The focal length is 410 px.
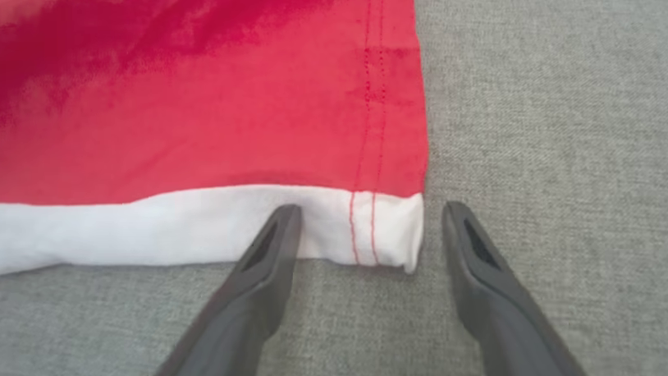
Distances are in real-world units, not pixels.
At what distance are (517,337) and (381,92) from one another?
89mm

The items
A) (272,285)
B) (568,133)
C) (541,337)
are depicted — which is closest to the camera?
(541,337)

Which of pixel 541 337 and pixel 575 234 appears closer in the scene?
pixel 541 337

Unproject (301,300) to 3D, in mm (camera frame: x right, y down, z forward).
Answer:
(-8, 28, 103)

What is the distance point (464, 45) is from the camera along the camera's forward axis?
5.85 inches

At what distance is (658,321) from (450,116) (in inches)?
3.17

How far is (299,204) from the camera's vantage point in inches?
4.29

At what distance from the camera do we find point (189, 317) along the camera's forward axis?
104 mm

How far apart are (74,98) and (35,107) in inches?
0.50

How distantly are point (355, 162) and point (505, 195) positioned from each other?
0.043 m

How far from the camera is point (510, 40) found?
0.147m

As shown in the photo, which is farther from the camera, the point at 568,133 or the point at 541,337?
the point at 568,133

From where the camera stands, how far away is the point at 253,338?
78 mm

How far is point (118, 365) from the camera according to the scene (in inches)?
3.98

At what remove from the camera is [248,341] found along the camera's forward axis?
3.00 inches

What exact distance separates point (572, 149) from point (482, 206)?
35mm

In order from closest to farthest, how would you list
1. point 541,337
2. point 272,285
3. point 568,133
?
point 541,337 < point 272,285 < point 568,133

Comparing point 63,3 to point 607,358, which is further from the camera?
point 63,3

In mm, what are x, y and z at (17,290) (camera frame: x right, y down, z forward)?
(-86, 28, 118)

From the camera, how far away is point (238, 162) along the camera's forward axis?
12.2 cm

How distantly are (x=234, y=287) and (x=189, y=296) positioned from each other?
0.104 feet

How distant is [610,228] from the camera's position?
9.8cm

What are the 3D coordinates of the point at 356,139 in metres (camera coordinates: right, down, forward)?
(0.007, -0.014, 0.121)
